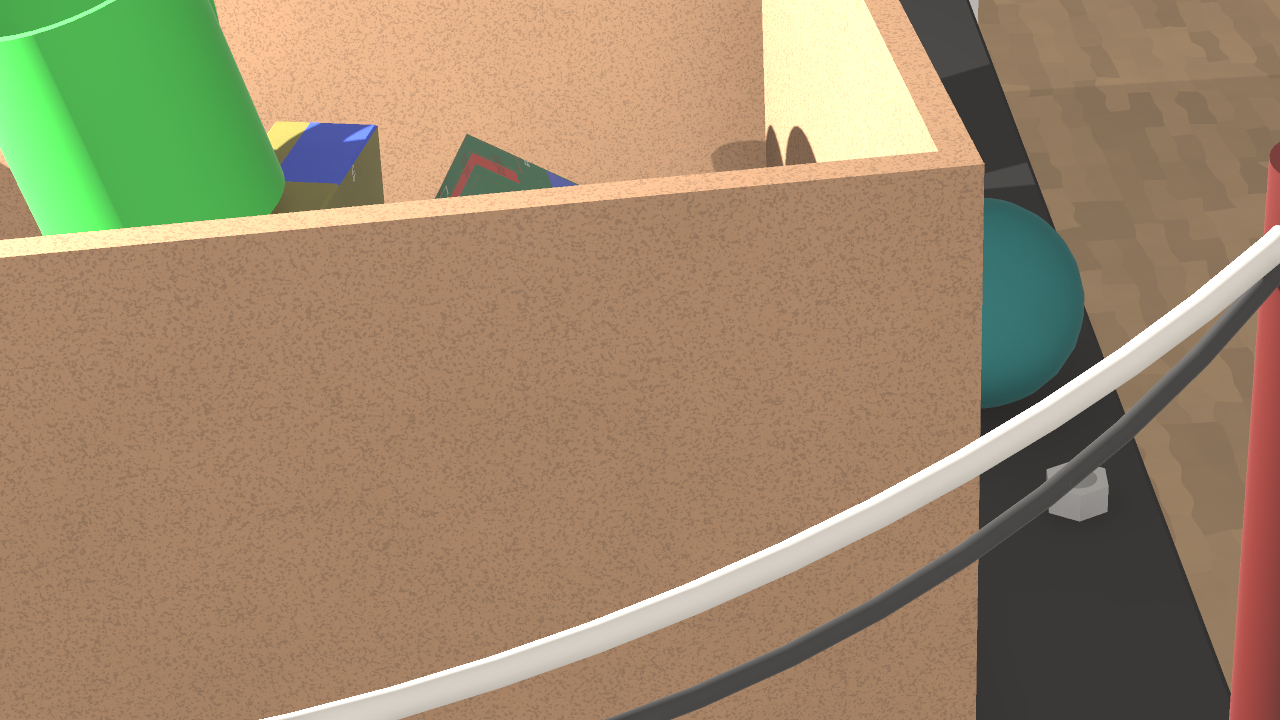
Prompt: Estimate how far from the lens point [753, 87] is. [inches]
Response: 37.7

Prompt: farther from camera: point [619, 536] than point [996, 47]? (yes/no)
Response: no

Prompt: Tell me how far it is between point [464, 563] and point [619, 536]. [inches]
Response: 1.5

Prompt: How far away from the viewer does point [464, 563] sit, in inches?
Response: 27.2

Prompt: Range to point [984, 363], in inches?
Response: 37.1

